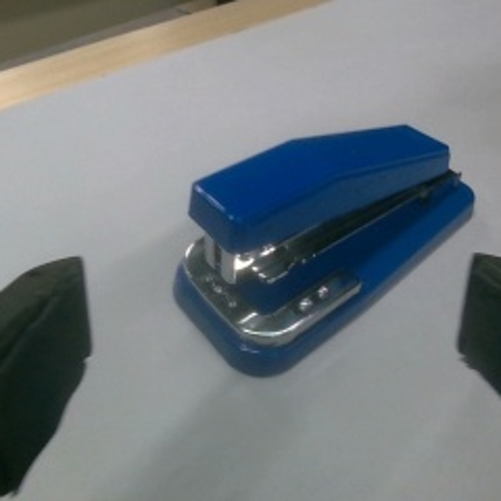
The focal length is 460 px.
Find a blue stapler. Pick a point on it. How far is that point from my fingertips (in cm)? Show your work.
Where the fingertips would meet: at (268, 280), depth ≈ 11.4 cm
Blue stapler: at (328, 211), depth ≈ 14.5 cm
Ahead = object depth − fingertip depth = 14.5 − 11.4 = 3.1 cm
Right of the fingertips ≈ 2.2 cm
Down from the fingertips ≈ -2.0 cm
Total distance = √(ahead² + right² + down²) = √(3.1² + 2.2² + (-2.0)²) = 4.3 cm
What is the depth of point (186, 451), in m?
0.14
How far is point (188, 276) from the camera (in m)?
0.16
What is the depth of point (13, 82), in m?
0.34
